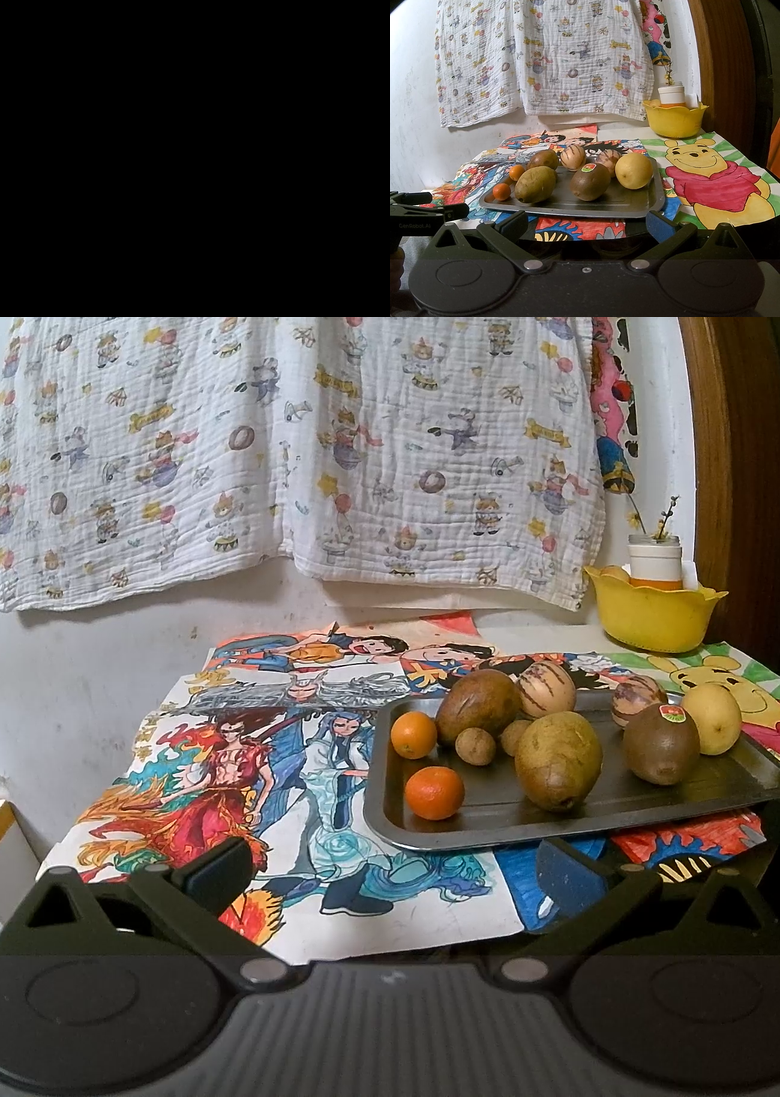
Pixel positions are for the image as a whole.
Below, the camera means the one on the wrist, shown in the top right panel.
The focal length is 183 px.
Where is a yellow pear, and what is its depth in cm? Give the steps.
Location: (633, 171)
Endpoints: (616, 177), (652, 164)
Apparent size = √((652 − 616)² + (177 − 164)²) = 38 px
Physical size ≈ 5.6 cm
Distance = focal length × physical size / apparent size = 183 × 5.6 / 38 = 27.0 cm
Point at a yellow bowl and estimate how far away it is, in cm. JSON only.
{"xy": [675, 122], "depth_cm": 44.0}
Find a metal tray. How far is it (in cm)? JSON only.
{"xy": [633, 205], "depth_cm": 24.2}
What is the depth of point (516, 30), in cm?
47.8
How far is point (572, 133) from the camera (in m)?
0.65
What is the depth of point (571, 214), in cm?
23.1
